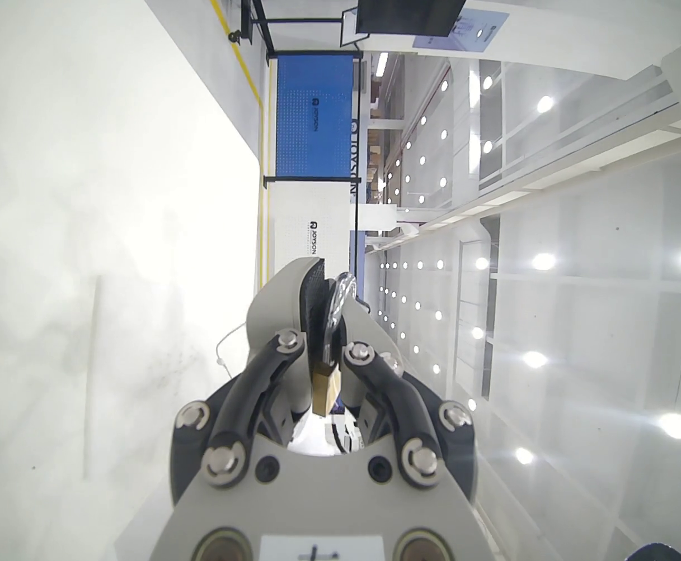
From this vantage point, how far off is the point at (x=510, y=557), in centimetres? 409.2 centimetres
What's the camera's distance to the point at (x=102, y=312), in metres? 0.239 metres
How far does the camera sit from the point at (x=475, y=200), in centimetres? 469.7 centimetres
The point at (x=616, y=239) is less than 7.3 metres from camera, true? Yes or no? yes
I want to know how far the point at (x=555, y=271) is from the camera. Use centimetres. 382.6 centimetres
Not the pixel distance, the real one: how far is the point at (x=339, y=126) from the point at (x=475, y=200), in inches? 112.0 inches
